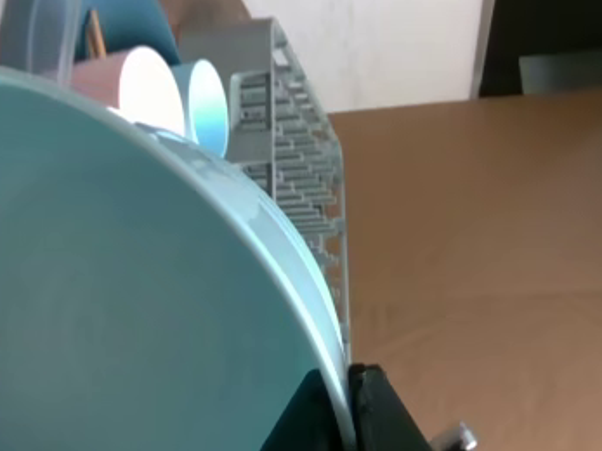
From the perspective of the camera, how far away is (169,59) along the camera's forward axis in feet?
1.507

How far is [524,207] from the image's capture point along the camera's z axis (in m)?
1.069

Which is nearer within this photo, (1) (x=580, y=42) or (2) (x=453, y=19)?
(2) (x=453, y=19)

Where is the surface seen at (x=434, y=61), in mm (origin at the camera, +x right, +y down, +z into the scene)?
(241, -295, 989)

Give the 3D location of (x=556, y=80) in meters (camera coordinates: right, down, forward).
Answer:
(0.524, -0.297, 1.109)

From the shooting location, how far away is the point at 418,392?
103.5 cm

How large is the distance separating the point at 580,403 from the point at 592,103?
0.579 meters

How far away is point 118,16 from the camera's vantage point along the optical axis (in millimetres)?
422

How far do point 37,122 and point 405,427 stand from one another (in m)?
0.081

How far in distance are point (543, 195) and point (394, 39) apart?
432 mm

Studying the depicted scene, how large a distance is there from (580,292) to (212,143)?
841mm

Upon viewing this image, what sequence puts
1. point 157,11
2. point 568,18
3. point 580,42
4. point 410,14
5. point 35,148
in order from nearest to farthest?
point 35,148 < point 157,11 < point 410,14 < point 568,18 < point 580,42

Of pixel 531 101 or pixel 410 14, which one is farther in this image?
pixel 531 101

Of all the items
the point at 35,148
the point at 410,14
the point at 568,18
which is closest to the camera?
the point at 35,148

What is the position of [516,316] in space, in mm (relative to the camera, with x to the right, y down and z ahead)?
(401, 169, 1031)

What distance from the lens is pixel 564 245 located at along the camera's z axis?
1039mm

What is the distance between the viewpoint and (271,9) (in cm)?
83.5

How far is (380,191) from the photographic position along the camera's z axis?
1.135 m

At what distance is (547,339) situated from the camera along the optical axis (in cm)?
101.1

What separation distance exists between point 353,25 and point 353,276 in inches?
18.76

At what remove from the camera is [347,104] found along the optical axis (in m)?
1.154

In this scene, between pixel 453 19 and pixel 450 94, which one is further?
pixel 450 94

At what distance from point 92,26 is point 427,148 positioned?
2.737 feet
